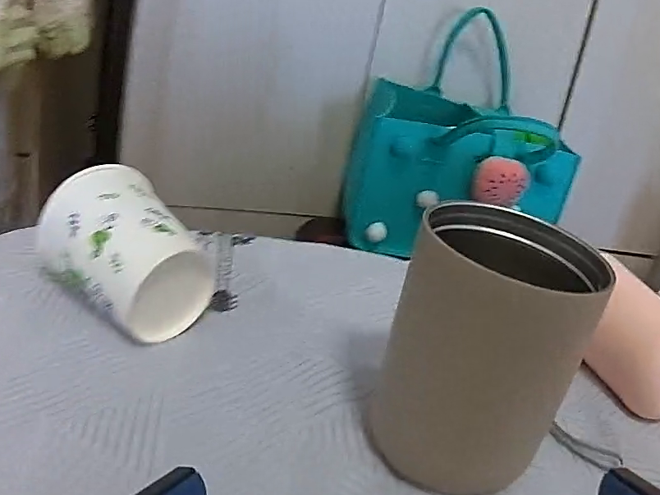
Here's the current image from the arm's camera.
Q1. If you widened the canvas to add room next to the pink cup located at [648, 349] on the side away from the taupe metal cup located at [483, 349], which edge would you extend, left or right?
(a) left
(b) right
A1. b

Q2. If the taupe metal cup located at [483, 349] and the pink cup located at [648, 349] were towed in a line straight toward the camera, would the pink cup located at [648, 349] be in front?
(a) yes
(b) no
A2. b

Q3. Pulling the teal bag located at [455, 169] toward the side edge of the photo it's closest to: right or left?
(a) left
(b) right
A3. b

